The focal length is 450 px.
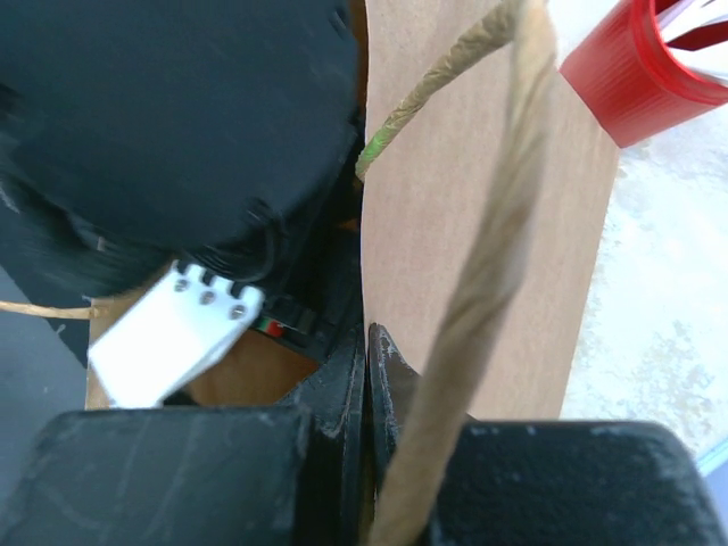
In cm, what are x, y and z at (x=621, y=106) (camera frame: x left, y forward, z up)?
(-19.1, 34.0, 13.3)

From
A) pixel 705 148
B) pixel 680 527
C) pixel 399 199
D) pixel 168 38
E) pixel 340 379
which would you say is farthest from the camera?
pixel 705 148

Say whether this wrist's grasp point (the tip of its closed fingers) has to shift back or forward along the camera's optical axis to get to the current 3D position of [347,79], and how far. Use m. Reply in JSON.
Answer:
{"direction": "back", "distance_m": 0.070}

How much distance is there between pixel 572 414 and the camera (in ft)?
0.11

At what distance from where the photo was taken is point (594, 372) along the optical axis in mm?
433

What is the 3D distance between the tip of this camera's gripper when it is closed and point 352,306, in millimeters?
17

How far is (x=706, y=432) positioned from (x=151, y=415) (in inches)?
21.54

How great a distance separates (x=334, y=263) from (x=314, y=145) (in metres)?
0.09

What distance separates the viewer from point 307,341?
0.16 meters

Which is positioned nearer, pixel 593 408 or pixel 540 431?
pixel 540 431

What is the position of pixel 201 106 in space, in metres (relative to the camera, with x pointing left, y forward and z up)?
(0.026, 0.067, 0.026)

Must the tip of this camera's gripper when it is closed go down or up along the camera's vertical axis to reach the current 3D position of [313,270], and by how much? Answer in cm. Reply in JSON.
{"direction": "up", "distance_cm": 2.2}

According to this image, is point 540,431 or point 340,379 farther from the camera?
point 340,379

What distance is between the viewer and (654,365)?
43.2 centimetres

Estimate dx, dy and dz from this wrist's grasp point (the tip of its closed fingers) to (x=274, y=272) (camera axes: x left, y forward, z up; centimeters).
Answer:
(3.3, 0.7, 2.0)

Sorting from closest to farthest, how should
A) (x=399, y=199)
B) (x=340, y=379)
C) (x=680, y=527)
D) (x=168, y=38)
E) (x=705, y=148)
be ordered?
(x=680, y=527) < (x=168, y=38) < (x=340, y=379) < (x=399, y=199) < (x=705, y=148)

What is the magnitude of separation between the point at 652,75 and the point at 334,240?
0.856ft

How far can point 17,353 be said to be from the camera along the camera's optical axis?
1.441 ft

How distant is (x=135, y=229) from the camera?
0.237ft

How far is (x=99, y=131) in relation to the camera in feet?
0.20

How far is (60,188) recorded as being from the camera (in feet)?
0.21

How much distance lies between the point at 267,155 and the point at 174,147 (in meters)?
0.01

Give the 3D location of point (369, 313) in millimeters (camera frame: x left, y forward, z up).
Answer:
(1, 156, -12)

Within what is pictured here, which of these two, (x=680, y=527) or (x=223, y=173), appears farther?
(x=223, y=173)

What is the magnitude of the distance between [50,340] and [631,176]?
23.16 inches

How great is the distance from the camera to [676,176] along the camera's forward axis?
42.2 cm
